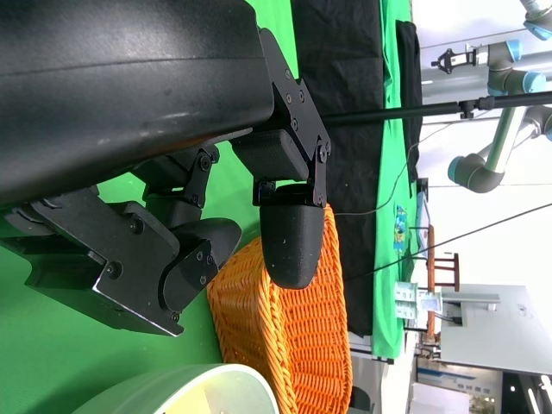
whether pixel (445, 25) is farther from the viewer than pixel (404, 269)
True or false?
true
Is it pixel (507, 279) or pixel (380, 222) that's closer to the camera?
Pixel (380, 222).
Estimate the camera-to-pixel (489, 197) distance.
About 5.5 ft.
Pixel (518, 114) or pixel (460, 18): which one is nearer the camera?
It's pixel (518, 114).
